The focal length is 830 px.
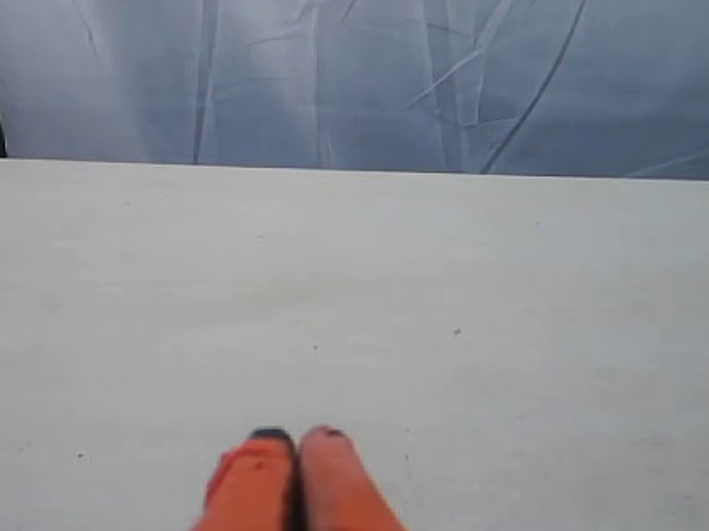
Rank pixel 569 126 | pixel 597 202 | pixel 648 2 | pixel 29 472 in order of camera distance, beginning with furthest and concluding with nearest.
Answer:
pixel 569 126 > pixel 648 2 > pixel 597 202 > pixel 29 472

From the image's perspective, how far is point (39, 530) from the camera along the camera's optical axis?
349 mm

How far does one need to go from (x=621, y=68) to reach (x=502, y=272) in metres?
0.33

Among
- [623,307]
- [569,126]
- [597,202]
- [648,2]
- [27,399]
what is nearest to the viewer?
[27,399]

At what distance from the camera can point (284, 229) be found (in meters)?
0.60

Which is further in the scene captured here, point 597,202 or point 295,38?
point 295,38

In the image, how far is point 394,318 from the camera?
50.5 cm

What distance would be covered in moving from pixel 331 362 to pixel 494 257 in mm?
168

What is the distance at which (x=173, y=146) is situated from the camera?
2.678ft

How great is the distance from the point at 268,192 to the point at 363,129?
19.9 cm

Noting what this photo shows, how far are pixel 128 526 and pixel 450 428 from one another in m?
0.16

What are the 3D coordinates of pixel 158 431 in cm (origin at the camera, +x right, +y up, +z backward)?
(-9.7, -8.2, -40.7)

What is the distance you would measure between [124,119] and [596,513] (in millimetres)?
591

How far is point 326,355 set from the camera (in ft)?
1.54

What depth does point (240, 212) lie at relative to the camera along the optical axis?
2.042 ft

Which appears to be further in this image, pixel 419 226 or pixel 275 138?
pixel 275 138

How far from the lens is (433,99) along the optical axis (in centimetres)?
81.0

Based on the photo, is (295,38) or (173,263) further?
(295,38)

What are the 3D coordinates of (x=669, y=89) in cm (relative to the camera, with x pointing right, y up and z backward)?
(28.8, 16.2, -79.9)

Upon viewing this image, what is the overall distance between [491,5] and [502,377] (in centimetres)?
43.0

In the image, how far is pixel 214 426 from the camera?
41.2 centimetres

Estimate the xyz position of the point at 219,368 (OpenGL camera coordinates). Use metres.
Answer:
(-0.074, -0.057, -0.453)

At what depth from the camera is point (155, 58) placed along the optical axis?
777mm
